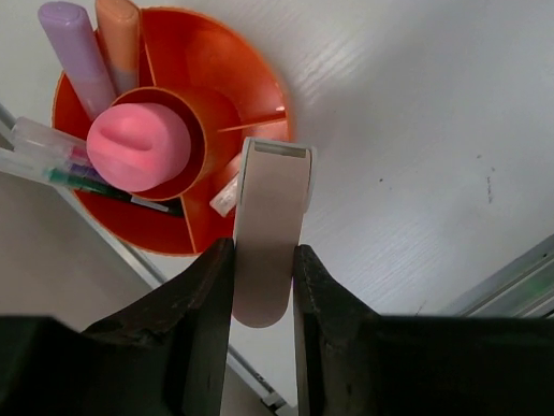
Q1. Depth to pixel (185, 84), please.
A1. 29.5 centimetres

Q2. Depth to pixel (270, 2), please.
A2. 31.1 centimetres

Q3. Depth to pixel (494, 234), please.
A3. 33.7 centimetres

Q4. Depth to pixel (540, 258), please.
A4. 33.9 centimetres

Q5. Depth to pixel (463, 213), please.
A5. 33.6 centimetres

